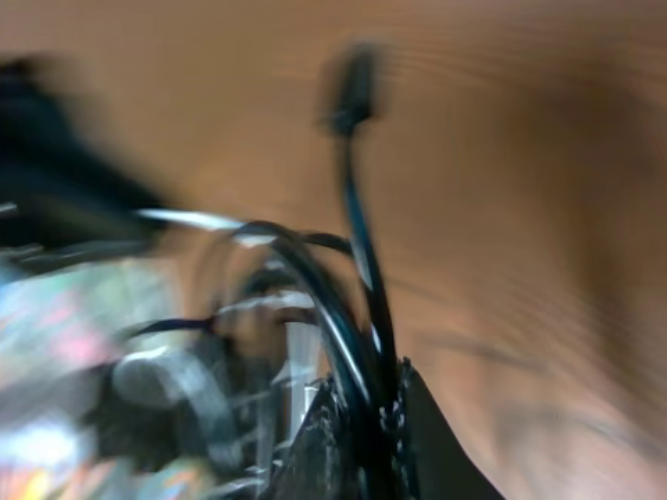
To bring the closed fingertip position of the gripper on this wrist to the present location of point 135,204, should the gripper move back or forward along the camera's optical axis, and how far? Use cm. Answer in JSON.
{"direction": "forward", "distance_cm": 7.7}

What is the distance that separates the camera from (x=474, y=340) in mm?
325

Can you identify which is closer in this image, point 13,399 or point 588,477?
point 588,477

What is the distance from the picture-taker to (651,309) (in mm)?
244

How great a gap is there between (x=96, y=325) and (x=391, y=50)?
31.74 inches

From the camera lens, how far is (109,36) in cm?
77.5

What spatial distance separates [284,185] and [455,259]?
0.342 meters

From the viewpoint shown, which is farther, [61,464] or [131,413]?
[131,413]

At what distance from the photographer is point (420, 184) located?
42.7 cm

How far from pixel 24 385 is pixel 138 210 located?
318mm

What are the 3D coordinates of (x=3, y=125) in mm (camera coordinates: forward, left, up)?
(169, 120, 45)

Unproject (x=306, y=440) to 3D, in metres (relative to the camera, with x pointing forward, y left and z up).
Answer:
(0.070, 0.004, -0.030)

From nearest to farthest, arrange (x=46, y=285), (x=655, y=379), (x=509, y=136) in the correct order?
(x=655, y=379) < (x=509, y=136) < (x=46, y=285)

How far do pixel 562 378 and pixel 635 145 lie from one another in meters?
0.158

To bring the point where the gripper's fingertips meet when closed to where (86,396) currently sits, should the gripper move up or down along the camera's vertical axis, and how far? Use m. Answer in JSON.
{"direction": "down", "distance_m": 0.092}

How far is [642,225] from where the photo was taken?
0.858 ft

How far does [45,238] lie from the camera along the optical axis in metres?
0.179

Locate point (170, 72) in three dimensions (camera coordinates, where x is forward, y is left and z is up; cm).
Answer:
(83.8, 29.8, 32.5)

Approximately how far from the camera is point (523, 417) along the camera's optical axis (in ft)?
0.913

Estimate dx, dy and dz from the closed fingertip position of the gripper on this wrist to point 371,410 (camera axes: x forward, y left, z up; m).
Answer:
(-0.015, -0.002, 0.006)

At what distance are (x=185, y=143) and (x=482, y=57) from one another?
64.5 cm

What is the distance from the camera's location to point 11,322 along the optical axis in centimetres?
88.7

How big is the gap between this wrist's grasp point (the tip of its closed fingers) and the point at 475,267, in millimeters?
273

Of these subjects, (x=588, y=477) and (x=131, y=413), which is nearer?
(x=588, y=477)

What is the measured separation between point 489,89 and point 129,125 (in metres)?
0.682

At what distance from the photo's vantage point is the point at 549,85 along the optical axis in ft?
1.147

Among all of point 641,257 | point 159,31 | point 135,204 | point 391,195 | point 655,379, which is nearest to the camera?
point 135,204
